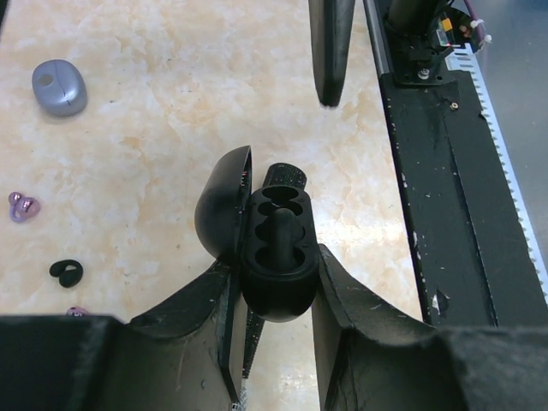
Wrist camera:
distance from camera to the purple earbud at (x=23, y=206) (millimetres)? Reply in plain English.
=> It's roughly 332 millimeters from the lens.
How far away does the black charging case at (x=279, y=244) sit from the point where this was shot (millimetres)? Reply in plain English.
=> The camera is 107 millimeters from the black charging case at (x=279, y=244).
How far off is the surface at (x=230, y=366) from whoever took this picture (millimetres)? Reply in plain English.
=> Around 87 millimeters.
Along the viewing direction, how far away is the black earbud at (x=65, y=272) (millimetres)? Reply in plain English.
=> Somewhere near 315 millimeters.
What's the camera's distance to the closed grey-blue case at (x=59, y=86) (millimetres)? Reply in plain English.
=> Roughly 372 millimeters from the viewpoint.
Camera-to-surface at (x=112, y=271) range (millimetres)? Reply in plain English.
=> Roughly 328 millimeters from the viewpoint.
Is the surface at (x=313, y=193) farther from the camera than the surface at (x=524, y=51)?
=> nope
